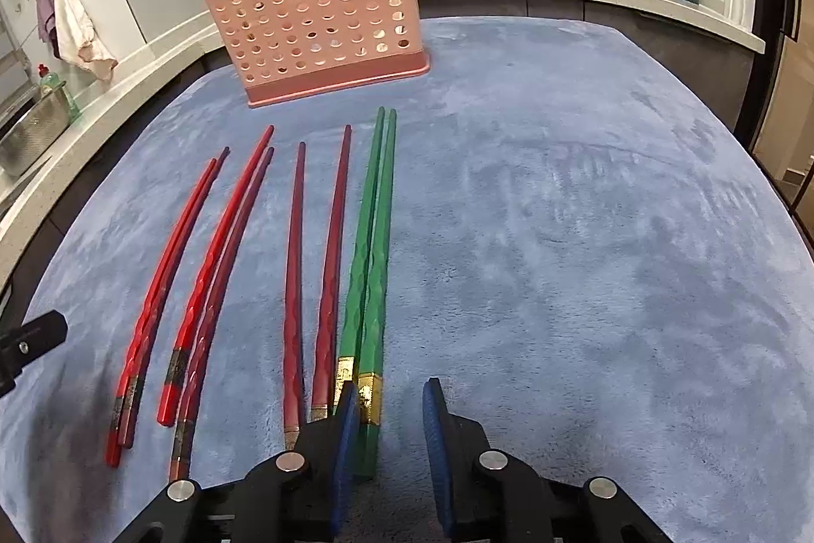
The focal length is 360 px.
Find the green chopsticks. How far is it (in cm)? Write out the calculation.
Pixel: (370, 261)
Endpoints: (347, 292), (386, 294)
Span in pixels = sqrt((386 - 347)^2 + (294 - 292)^2) = 39 px
Real span: about 1.7 cm
Depth = focal length * real span / span in pixels = 360 * 1.7 / 39 = 15.7 cm
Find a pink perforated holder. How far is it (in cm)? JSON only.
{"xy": [321, 21], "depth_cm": 23.4}
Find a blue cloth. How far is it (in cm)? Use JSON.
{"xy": [595, 261], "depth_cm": 14.6}
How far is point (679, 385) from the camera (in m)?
0.11
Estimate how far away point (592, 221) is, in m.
0.16
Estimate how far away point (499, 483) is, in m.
0.07
